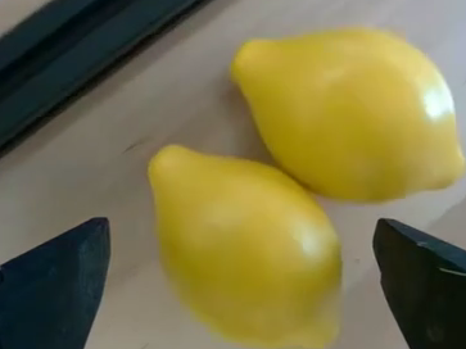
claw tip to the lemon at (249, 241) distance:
14 mm
